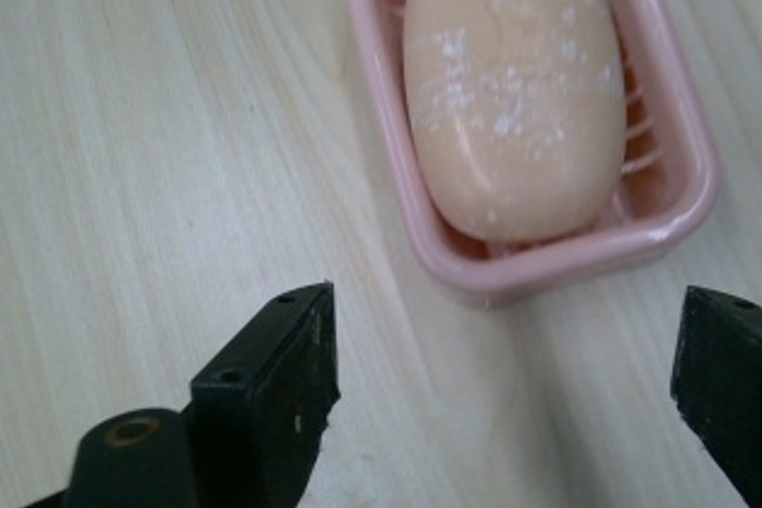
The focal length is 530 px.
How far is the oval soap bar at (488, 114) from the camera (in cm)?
13.8
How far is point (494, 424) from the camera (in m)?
0.17
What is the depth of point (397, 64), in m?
0.15
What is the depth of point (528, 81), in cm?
13.1
